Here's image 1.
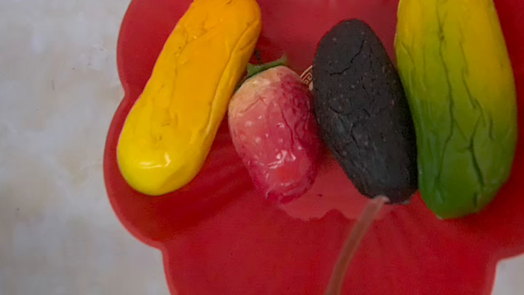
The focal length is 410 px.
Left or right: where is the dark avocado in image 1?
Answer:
right
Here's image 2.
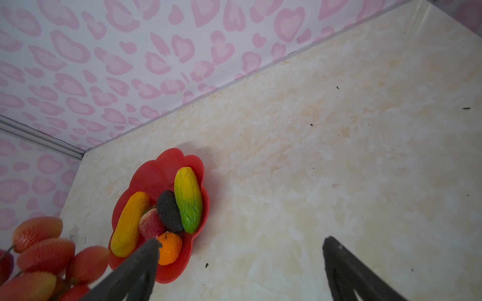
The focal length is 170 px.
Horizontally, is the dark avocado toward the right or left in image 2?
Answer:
left
